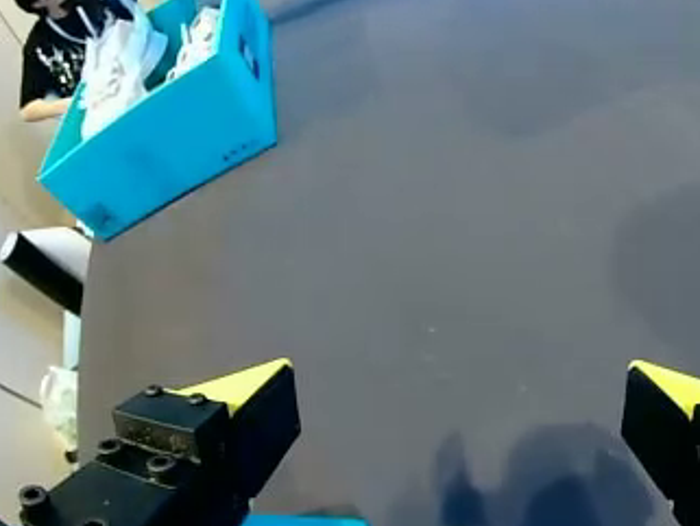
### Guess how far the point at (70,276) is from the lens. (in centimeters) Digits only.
159.1

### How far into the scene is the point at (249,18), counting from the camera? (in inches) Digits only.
24.2

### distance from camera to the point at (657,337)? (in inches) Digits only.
10.3

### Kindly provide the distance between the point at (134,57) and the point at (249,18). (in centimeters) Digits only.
18.6

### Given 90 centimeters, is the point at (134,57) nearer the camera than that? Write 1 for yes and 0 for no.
1

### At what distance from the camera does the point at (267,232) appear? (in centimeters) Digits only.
46.6

